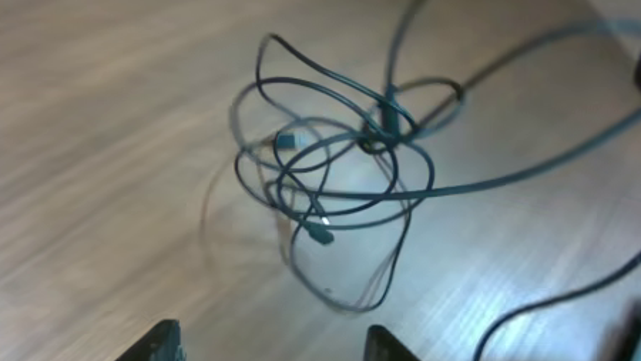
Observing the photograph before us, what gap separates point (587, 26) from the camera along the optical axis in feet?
2.64

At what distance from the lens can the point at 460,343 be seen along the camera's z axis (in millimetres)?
469

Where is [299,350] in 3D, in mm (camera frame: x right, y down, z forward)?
(-18, 141, 385)

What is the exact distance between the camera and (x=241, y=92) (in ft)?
1.44

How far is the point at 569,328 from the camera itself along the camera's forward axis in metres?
0.55

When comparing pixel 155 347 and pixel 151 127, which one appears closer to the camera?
pixel 155 347

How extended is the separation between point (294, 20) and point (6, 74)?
285mm

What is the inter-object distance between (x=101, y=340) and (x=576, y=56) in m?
0.78

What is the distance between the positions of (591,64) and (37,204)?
0.81 metres

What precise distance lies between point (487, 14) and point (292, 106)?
380mm

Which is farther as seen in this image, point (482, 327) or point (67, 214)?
point (482, 327)

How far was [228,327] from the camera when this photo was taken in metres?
0.36

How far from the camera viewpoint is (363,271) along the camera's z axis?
1.444 ft

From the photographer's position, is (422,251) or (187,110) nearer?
(187,110)

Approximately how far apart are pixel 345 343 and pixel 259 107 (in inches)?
9.04

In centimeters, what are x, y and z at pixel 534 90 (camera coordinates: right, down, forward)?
(29.8, -12.6, 67.3)

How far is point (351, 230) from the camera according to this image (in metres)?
0.45

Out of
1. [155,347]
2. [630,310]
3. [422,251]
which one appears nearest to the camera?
[155,347]

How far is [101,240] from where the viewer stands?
336mm

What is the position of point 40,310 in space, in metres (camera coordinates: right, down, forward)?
(-0.194, 0.090, 0.302)

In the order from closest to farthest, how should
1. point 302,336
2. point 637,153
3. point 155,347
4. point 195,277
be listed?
point 155,347, point 195,277, point 302,336, point 637,153

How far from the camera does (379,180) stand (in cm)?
48.6

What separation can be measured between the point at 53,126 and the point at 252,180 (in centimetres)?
16.9
